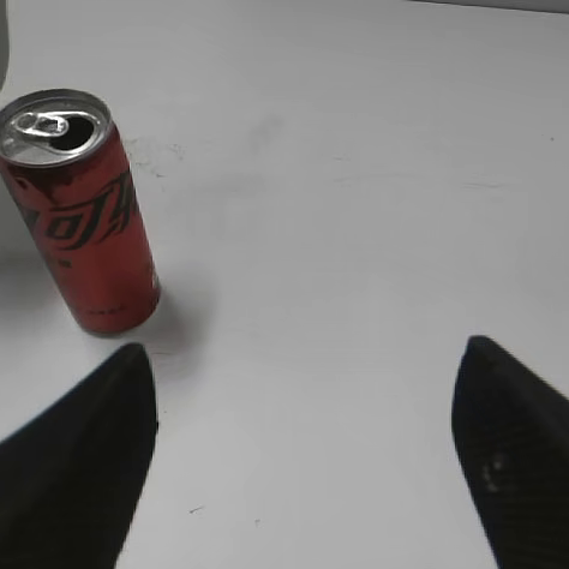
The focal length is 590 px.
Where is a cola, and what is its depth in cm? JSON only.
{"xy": [78, 216], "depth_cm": 28.0}
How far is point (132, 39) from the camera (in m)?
0.57
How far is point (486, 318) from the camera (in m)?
0.38
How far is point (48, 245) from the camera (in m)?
0.29
